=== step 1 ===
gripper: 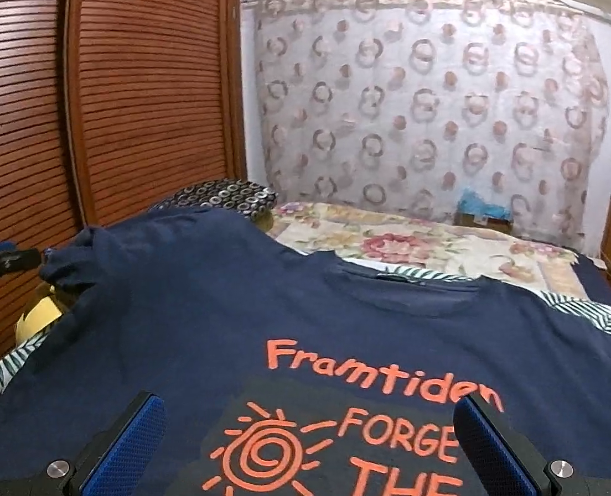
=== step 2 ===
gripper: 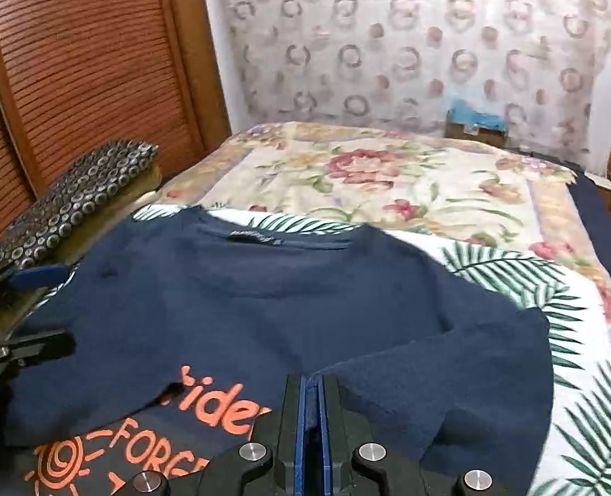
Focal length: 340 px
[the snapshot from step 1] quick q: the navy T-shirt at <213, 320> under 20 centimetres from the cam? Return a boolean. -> False
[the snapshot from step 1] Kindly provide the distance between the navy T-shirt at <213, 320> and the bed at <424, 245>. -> About 98.4 centimetres.
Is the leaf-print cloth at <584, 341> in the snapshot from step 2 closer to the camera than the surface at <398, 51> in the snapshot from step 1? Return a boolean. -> True
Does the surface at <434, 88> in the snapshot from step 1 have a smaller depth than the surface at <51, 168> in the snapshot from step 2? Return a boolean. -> False
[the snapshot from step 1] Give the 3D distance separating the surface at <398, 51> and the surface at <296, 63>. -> About 64.8 centimetres.
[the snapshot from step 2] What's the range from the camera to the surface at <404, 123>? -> About 184.3 centimetres.
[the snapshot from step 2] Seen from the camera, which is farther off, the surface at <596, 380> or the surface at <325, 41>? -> The surface at <325, 41>.
